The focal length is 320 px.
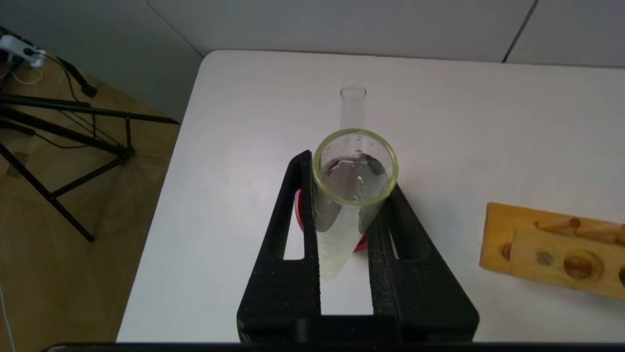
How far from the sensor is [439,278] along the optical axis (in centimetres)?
7.5

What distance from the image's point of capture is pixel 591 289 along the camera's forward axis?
0.212m

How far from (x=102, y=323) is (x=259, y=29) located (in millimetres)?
1484

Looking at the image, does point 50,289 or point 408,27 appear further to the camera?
point 50,289

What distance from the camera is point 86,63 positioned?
0.670 m

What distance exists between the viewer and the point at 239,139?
417 mm

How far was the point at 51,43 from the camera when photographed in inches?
23.51

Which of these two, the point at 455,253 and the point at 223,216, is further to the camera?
the point at 223,216

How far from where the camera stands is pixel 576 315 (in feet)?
0.916

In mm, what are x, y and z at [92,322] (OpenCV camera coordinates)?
(-932, 639, 1339)

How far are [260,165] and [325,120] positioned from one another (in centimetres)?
10.0

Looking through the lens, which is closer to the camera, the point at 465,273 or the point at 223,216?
the point at 465,273

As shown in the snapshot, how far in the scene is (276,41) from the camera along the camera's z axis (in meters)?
0.409

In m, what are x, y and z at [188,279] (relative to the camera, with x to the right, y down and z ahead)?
(-0.150, 0.131, 0.389)

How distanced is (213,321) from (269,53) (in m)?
0.353

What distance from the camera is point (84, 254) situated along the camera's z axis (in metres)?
1.437

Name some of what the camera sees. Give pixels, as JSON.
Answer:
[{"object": "emptied glass tube", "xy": [348, 205]}]

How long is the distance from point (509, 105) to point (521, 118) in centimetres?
1.8
